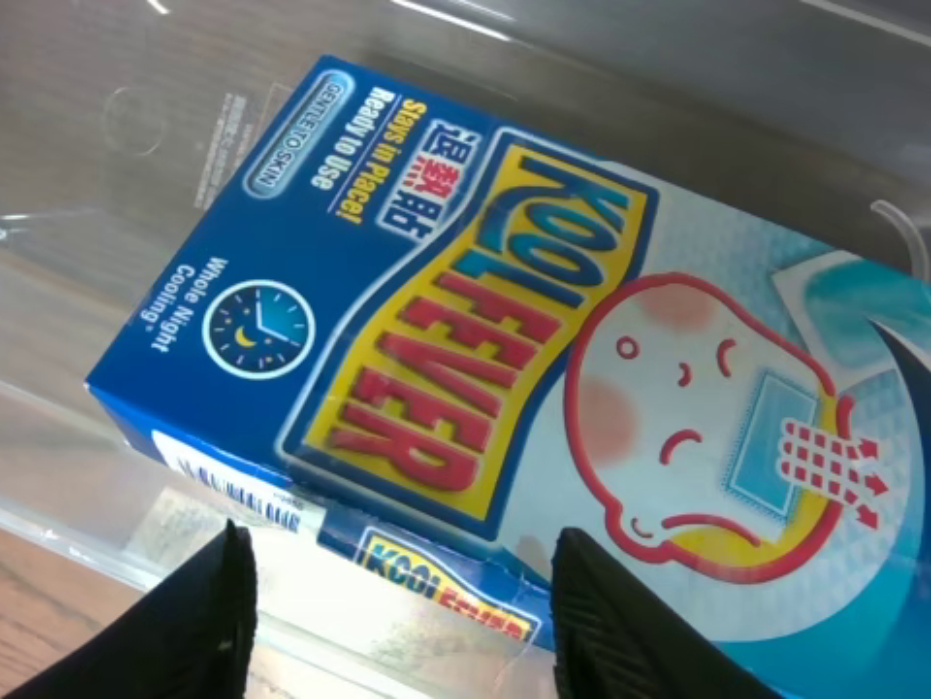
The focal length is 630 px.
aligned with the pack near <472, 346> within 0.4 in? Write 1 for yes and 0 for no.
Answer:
0
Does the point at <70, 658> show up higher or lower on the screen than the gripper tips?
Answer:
Lower.
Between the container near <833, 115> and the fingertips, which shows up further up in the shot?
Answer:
The container near <833, 115>.
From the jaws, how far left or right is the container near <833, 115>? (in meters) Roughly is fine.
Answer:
Right: 0.11 m.
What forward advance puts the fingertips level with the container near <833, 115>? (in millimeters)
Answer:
About 103 mm.
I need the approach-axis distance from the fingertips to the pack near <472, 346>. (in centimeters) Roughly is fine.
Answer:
About 5 cm.
